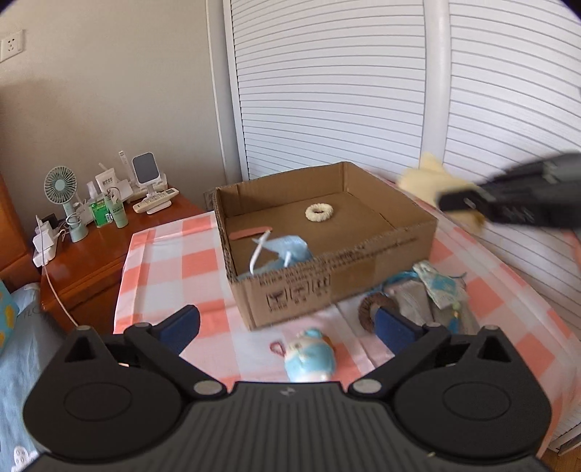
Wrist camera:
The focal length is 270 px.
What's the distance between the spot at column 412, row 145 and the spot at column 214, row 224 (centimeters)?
44.6

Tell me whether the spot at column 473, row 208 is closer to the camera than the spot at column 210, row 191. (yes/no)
Yes

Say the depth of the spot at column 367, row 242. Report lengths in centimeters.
27.0

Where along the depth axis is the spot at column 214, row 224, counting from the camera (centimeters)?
47.9

